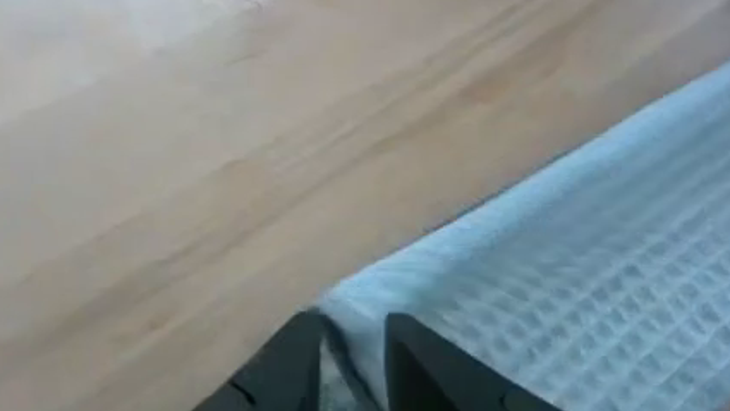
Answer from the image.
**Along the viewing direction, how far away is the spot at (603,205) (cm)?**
18.2 cm

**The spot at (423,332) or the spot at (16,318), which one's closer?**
The spot at (423,332)

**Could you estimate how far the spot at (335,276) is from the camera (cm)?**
16.8 cm

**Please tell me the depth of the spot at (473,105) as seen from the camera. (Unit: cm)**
20.7 cm

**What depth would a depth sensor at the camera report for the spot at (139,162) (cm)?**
16.6 cm

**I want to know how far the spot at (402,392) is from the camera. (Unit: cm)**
8.8 cm

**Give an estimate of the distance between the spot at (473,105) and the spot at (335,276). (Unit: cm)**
8.4 cm

